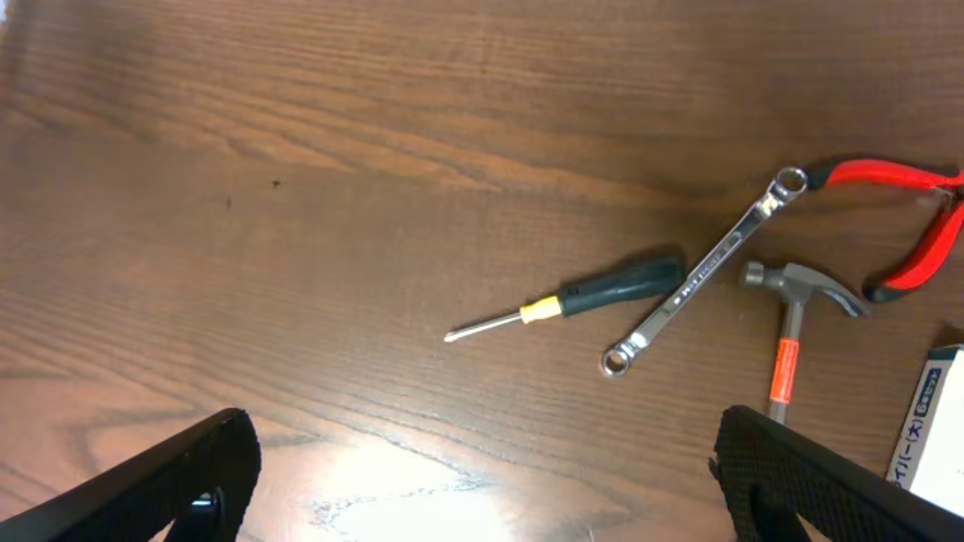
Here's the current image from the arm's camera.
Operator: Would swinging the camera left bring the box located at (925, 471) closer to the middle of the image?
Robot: No.
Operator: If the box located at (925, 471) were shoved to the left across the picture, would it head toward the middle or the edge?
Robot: The middle.
